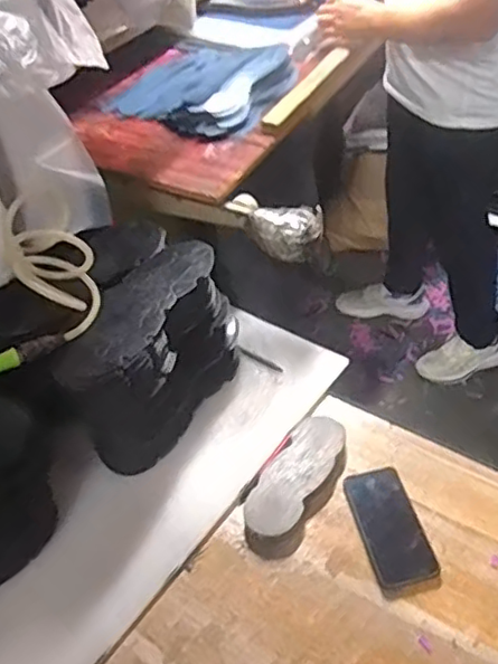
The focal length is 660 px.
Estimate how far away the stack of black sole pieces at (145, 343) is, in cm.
89.9
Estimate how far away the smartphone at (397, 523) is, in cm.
85.4
